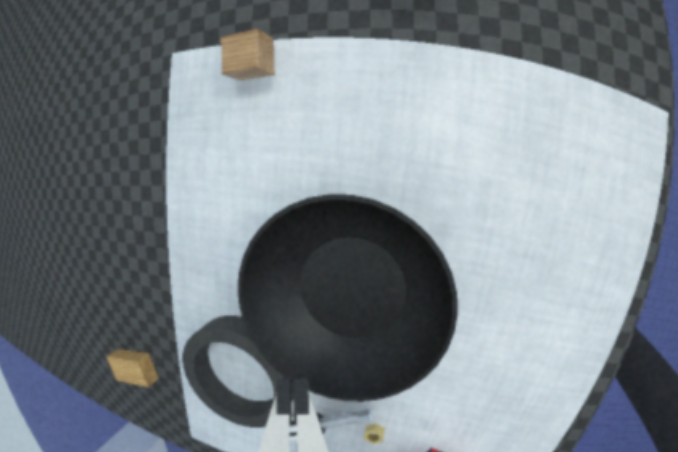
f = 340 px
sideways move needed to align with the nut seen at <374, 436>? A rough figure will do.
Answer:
right by 7 cm
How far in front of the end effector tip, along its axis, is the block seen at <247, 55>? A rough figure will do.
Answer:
about 13 cm
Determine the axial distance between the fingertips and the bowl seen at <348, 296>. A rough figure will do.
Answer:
about 9 cm
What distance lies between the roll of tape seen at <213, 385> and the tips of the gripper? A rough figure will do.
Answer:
about 18 cm
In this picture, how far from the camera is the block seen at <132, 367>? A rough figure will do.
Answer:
about 32 cm
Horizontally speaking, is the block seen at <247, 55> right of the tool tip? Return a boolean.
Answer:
false
